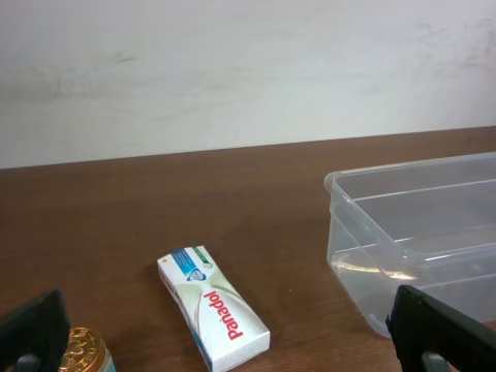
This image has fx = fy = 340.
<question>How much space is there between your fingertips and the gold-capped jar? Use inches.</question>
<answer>6.4 inches.</answer>
